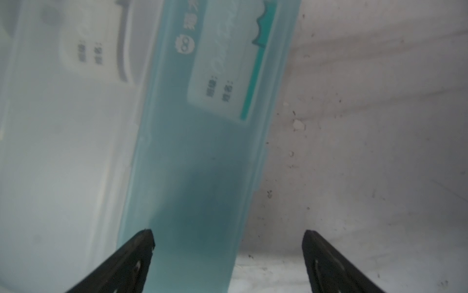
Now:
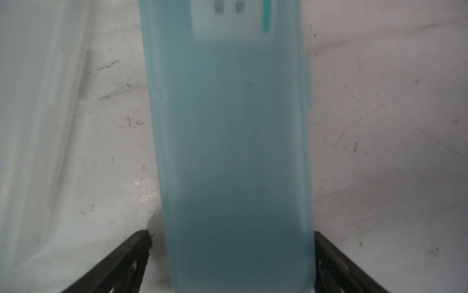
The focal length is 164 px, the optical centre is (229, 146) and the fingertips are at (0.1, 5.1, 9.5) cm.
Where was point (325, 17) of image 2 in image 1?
[349, 86]
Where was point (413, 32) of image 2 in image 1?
[425, 98]
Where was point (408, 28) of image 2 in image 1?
[421, 94]
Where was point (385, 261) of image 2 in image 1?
[399, 290]
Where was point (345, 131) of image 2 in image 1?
[365, 180]
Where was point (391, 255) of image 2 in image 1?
[404, 286]
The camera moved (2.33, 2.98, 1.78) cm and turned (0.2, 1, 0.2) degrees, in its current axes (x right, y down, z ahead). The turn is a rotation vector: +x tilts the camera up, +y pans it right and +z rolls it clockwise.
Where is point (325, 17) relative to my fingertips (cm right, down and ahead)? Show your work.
In image 1: (349, 86)
Lens distortion: small
With the camera's turn undone = (349, 86) rotated by (-0.2, -1, -0.2) degrees = (344, 87)
Disparity in y = 87 - 17 = 70 px
Pixels from centre = 87 - 146 = -59 px
Depth = (focal length × move down - pixels from centre × move ahead) / disparity = (164 × 2.98 - (-59) × 1.78) / 70 = (488.72 - (-105.02)) / 70 = 593.74 / 70 = 8.5 cm
Right of the camera ≈ 5.0 cm
Down from the camera ≈ -6.2 cm
From the fingertips = (right, down, depth) - fingertips = (5.0, -6.2, 8.5) - (0.1, 5.1, 9.5) = (4.9, -11.3, -1.0) cm
Would the fingertips close on that exact spot? no
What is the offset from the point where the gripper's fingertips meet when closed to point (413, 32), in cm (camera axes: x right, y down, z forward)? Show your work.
In image 1: (425, 98)
Lens distortion: small
With the camera's turn undone = (425, 98) rotated by (-0.2, -1, -0.2) degrees = (418, 99)
Disparity in y = 99 - 32 = 67 px
Pixels from centre = 99 - 146 = -47 px
Depth = (focal length × move down - pixels from centre × move ahead) / disparity = (164 × 2.98 - (-47) × 1.78) / 67 = (488.72 - (-83.66)) / 67 = 572.38 / 67 = 8.5 cm
Right of the camera ≈ 9.5 cm
Down from the camera ≈ -5.5 cm
From the fingertips = (right, down, depth) - fingertips = (9.5, -5.5, 8.5) - (0.1, 5.1, 9.5) = (9.4, -10.6, -1.0) cm
Would the fingertips close on that exact spot? no
